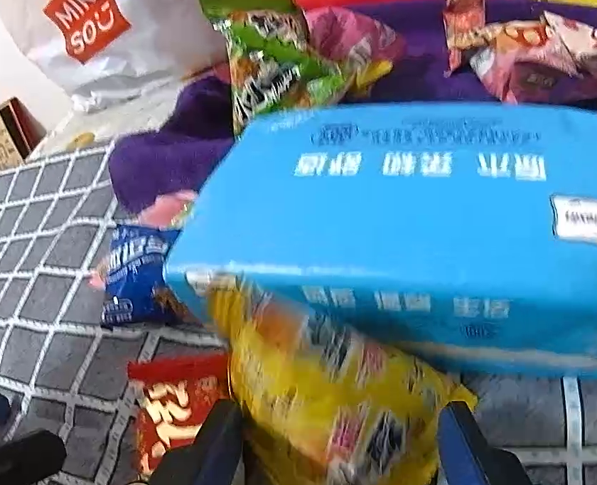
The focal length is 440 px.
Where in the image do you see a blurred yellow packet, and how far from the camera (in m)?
[332, 419], 0.098 m

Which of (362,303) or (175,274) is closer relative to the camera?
(362,303)

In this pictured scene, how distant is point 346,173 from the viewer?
0.437ft

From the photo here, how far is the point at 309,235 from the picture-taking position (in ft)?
0.404

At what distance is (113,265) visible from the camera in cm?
18.9

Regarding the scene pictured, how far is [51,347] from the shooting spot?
0.686ft

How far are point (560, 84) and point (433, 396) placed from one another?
0.182 meters

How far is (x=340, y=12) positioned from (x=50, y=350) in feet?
0.831

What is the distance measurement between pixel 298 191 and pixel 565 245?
7.9 centimetres

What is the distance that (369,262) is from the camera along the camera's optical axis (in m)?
0.112

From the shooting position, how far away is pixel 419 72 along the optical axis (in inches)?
10.87

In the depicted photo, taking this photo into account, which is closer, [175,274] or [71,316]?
[175,274]

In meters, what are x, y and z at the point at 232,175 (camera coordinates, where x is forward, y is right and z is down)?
(0.153, -0.024, -0.024)

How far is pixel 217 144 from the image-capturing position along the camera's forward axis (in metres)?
0.214

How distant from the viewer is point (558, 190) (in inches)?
4.15

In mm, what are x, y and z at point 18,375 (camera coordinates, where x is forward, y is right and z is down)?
(204, -161, 68)

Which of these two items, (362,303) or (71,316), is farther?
(71,316)
